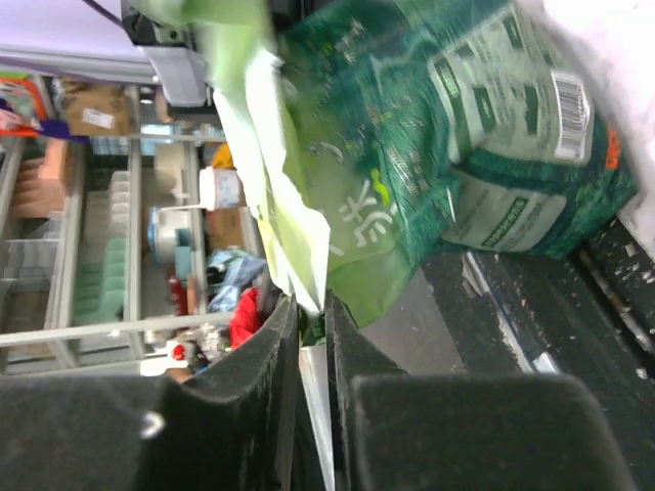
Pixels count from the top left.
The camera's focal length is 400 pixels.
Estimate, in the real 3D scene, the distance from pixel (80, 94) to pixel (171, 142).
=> 2.1ft
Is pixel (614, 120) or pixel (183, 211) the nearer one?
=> pixel (614, 120)
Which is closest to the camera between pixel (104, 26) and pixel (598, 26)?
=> pixel (598, 26)
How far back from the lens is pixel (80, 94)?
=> 6.7ft
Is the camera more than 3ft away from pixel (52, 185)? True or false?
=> true
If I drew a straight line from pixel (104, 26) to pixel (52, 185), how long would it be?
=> 6.1ft
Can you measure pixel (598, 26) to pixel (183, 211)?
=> 7.7ft
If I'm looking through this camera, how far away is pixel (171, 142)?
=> 8.6ft
